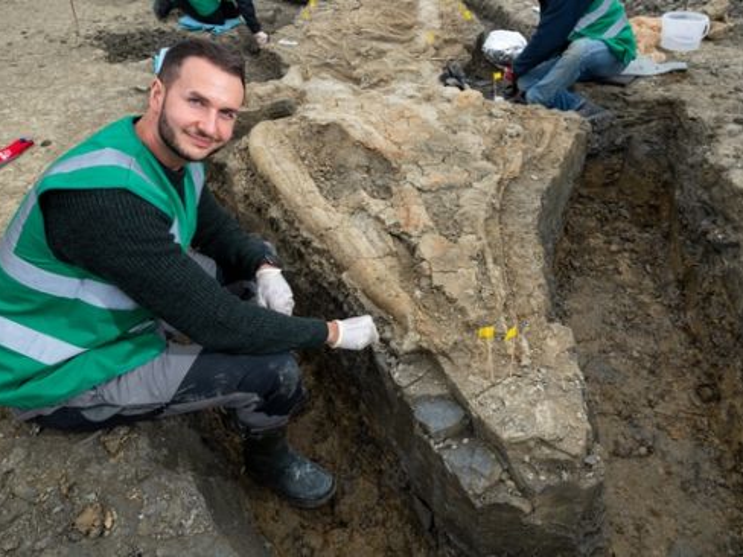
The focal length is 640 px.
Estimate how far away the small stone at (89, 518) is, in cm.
206.1
